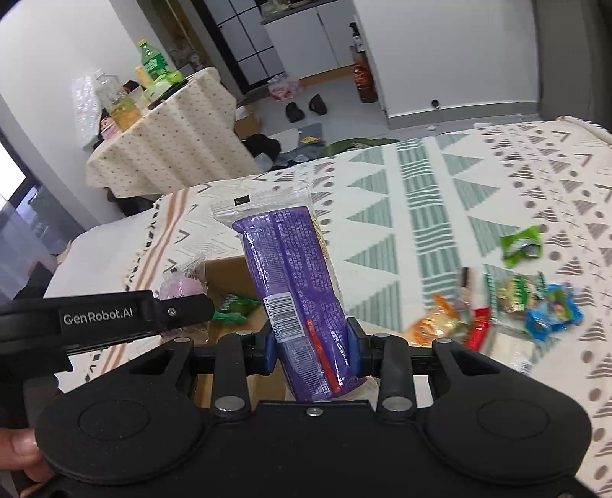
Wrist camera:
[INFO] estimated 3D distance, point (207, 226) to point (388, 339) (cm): 57.7
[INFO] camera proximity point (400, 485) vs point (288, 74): point (400, 485)
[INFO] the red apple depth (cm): not in view
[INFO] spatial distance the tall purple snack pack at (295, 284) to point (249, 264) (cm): 2.2
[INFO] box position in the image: (226, 276)
